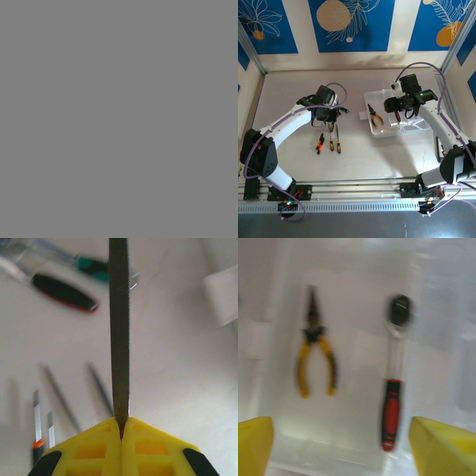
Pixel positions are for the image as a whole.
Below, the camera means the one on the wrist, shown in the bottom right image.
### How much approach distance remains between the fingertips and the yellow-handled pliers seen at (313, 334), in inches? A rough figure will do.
Approximately 8 inches.

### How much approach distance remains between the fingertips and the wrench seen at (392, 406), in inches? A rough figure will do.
Approximately 3 inches.

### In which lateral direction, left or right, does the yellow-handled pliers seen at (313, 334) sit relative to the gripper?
Left.

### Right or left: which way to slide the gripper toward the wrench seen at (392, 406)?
Right.

